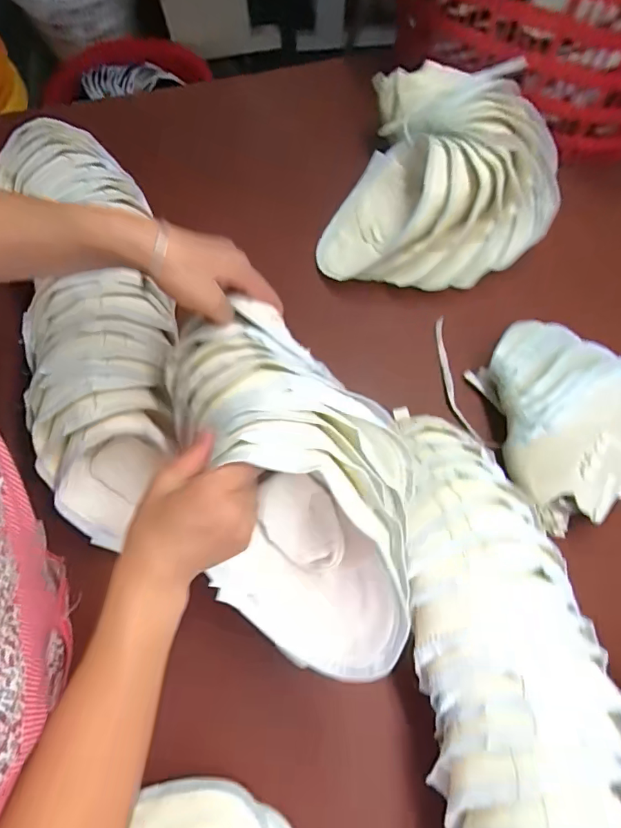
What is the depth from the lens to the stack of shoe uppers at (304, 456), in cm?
41.5
